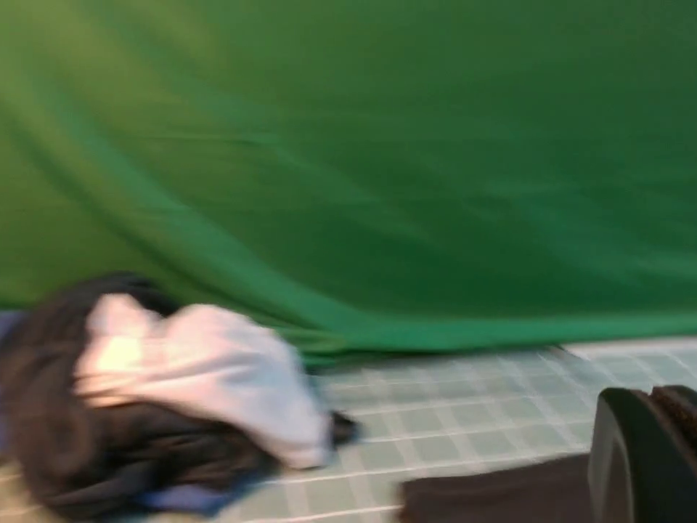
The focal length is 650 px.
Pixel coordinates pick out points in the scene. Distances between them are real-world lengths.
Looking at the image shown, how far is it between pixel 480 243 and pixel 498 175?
0.074m

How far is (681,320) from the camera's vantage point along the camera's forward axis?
73.8cm

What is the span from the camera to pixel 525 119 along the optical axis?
25.30 inches

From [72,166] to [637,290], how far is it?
603mm

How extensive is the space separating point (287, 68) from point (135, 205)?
0.193 m

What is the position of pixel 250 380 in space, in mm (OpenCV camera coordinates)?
(-75, 91, 506)

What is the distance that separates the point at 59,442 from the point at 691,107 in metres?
0.644

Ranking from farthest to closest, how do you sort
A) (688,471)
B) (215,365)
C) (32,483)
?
(215,365) > (32,483) > (688,471)

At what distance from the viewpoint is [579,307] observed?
28.53 inches

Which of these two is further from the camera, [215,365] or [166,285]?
[166,285]

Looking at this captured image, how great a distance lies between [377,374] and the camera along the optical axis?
2.080 ft

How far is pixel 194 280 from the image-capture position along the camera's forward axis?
663 mm

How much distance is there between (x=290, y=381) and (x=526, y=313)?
30.3cm

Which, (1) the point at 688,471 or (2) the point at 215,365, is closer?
(1) the point at 688,471

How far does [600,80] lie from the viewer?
0.638 metres

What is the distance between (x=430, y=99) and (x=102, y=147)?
310 mm

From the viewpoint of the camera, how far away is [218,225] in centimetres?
65.0

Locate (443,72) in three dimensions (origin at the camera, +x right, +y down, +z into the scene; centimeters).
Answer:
(9.0, -17.9, 61.7)

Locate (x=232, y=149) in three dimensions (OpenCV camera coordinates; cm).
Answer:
(-10.9, -10.6, 63.2)

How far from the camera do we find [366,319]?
0.686m

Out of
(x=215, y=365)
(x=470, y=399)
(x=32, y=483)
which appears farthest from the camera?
(x=470, y=399)

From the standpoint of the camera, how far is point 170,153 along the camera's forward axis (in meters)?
0.633
